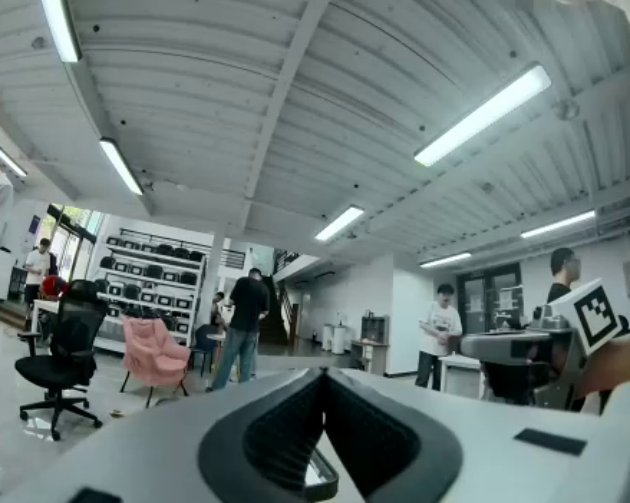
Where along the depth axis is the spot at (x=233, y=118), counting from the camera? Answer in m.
I'd estimate 1.93 m.
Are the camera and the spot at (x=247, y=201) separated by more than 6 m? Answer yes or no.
No
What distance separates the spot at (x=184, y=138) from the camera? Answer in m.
Close to 2.15 m.
